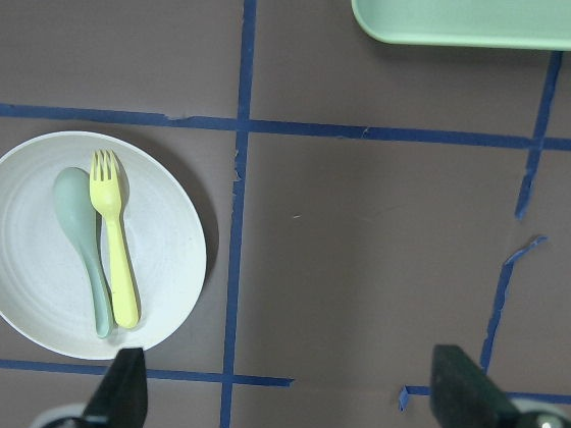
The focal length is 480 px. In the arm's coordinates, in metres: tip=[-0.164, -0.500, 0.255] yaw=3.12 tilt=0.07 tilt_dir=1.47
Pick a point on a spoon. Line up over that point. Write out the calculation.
Spoon: at (88, 234)
Where the gripper would land: (274, 207)
Error right in the image ~ -0.158 m
Error up in the image ~ -0.019 m
Image right, in the arm's axes = (cos(yaw), sin(yaw)) = (cos(3.12), sin(3.12)) = (-1.000, 0.022)
Image up, in the arm's axes = (-sin(yaw), cos(yaw)) = (-0.022, -1.000)
Move = error right * image right + error up * image up = -0.158 * (-1.000, 0.022) + (-0.019) * (-0.022, -1.000) = (0.158, 0.016) m
Target = tip + move = (-0.164, -0.500) + (0.158, 0.016) = (-0.006, -0.484) m
Length of the move = sqrt(0.158**2 + 0.016**2) = 0.159 m
Lined up before moving (within 0.02 m)? 0.159 >= 0.02, so no
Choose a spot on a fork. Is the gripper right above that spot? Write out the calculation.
Fork: at (115, 246)
Where the gripper would land: (274, 207)
Error right in the image ~ -0.135 m
Error up in the image ~ -0.030 m
Image right, in the arm's axes = (cos(yaw), sin(yaw)) = (cos(3.12), sin(3.12)) = (-1.000, 0.022)
Image up, in the arm's axes = (-sin(yaw), cos(yaw)) = (-0.022, -1.000)
Move = error right * image right + error up * image up = -0.135 * (-1.000, 0.022) + (-0.030) * (-0.022, -1.000) = (0.136, 0.027) m
Target = tip + move = (-0.164, -0.500) + (0.136, 0.027) = (-0.028, -0.473) m
Length of the move = sqrt(0.136**2 + 0.027**2) = 0.139 m
Lined up (within 0.02 m)? 0.139 >= 0.02, so no
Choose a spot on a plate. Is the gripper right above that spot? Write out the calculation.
Plate: at (21, 254)
Where the gripper would land: (274, 207)
Error right in the image ~ -0.221 m
Error up in the image ~ -0.038 m
Image right, in the arm's axes = (cos(yaw), sin(yaw)) = (cos(3.12), sin(3.12)) = (-1.000, 0.022)
Image up, in the arm's axes = (-sin(yaw), cos(yaw)) = (-0.022, -1.000)
Move = error right * image right + error up * image up = -0.221 * (-1.000, 0.022) + (-0.038) * (-0.022, -1.000) = (0.222, 0.033) m
Target = tip + move = (-0.164, -0.500) + (0.222, 0.033) = (0.058, -0.467) m
Length of the move = sqrt(0.222**2 + 0.033**2) = 0.224 m
Lined up (within 0.02 m)? 0.224 >= 0.02, so no
